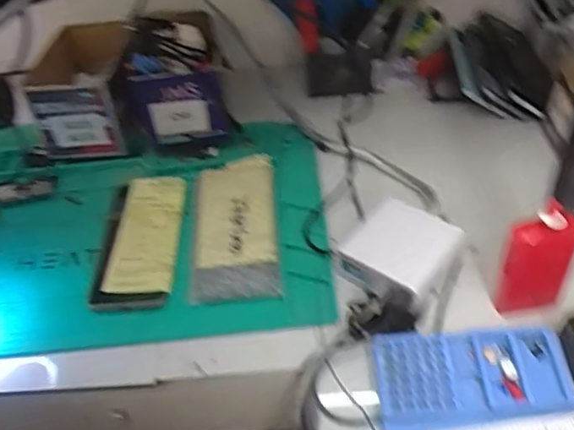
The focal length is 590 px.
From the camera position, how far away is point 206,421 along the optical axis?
0.568 m

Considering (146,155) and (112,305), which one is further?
(146,155)

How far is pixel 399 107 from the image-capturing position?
2.527ft

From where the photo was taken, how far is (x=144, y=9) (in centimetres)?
77.3

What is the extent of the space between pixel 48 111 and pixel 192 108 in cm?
16.1

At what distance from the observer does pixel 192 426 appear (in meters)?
0.574

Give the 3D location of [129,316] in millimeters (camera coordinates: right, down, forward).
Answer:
(-146, 94, 555)

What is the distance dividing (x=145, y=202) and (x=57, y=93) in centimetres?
15.5

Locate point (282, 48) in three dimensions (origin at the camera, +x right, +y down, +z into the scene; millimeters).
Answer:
(-6, -237, 848)

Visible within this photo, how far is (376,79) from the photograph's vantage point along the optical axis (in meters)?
0.758

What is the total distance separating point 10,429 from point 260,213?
0.312 meters

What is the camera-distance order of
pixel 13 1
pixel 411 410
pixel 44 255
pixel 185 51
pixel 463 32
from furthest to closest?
pixel 463 32 > pixel 185 51 > pixel 44 255 > pixel 13 1 > pixel 411 410

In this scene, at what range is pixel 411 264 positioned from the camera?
0.545 metres

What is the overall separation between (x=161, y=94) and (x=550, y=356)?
0.470 metres

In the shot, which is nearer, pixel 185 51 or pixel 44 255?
pixel 44 255

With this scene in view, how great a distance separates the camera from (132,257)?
1.940 feet

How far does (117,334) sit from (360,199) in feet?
0.908

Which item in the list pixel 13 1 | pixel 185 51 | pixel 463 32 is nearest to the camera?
pixel 13 1

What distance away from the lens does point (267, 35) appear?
817mm

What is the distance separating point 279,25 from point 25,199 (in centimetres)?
39.4

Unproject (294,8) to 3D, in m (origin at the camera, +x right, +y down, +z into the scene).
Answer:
(0.010, -0.271, 0.781)

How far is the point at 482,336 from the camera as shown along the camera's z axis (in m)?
0.490
